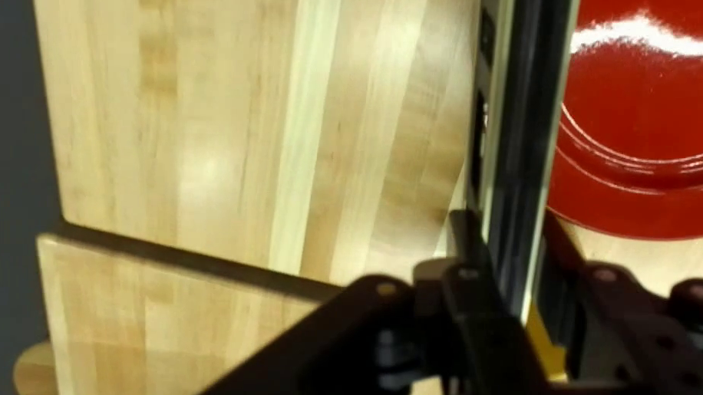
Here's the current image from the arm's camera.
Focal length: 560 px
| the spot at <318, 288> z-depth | 52.6 centimetres. |
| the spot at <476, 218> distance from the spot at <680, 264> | 35.0 centimetres. |
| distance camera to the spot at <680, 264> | 42.0 centimetres. |
